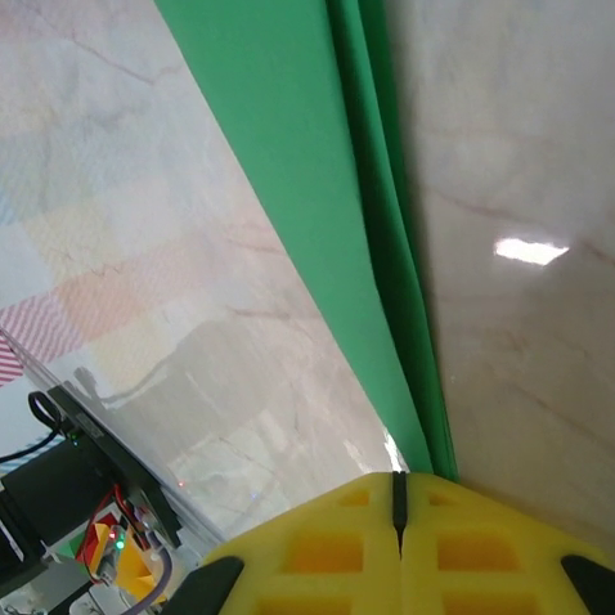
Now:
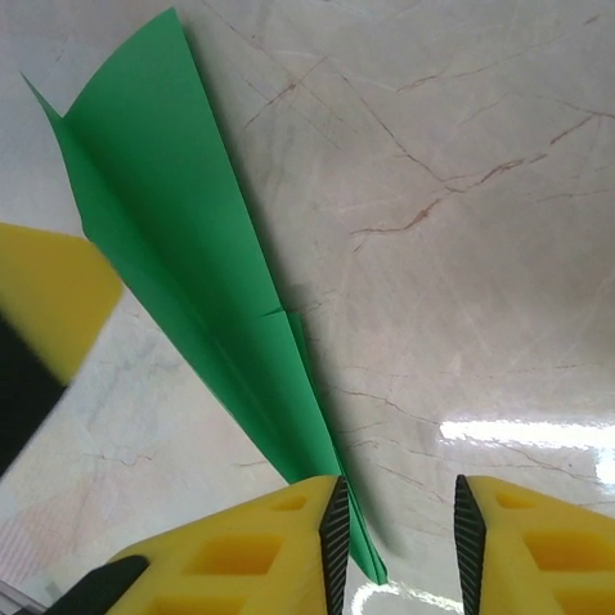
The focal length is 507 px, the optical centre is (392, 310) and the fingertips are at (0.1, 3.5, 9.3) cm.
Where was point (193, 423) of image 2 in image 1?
[161, 234]
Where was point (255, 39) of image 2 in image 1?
out of view
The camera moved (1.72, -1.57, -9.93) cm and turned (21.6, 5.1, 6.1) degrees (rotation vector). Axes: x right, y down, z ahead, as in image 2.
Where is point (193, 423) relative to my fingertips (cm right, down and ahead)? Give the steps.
In image 1: (161, 234)
Lens distortion: small
With the camera's turn undone = (161, 234) rotated by (-21.6, -5.1, -6.1) degrees = (100, 458)
Shift in x = 100 - 193 = -93 px
Pixels from centre = 100 - 392 = -292 px
Depth = (focal length · move right - pixels from centre · move ahead) / shift = (507 · 1.72 - (-292) · (-9.93)) / (-93) = (872.04 - 2899.56) / (-93) = -2027.52 / (-93) = 21.8 cm
Right of the camera = (x - centre x) · depth / focal length = (193 - 392) · 21.8 / 507 = -8.6 cm
Down from the camera = (y - centre y) · depth / focal length = (423 - 310) · 21.8 / 507 = 4.9 cm
Offset = (right, down, depth) - fingertips = (-8.6, 4.9, 21.8) - (0.1, 3.5, 9.3) = (-8.7, 1.4, 12.5) cm
Between the fingers? no
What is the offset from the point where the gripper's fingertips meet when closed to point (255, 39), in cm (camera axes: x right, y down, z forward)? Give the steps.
In image 1: out of view, so can't triangulate
Depth ≈ 14.4 cm
Right of the camera = (x - centre x) · depth / focal length = (255 - 392) · 14.4 / 507 = -3.9 cm
Down from the camera = (y - centre y) · depth / focal length = (39 - 310) · 14.4 / 507 = -7.7 cm
Offset = (right, down, depth) - fingertips = (-3.9, -7.7, 14.4) - (0.1, 3.5, 9.3) = (-4.0, -11.2, 5.1) cm
Between the fingers? no
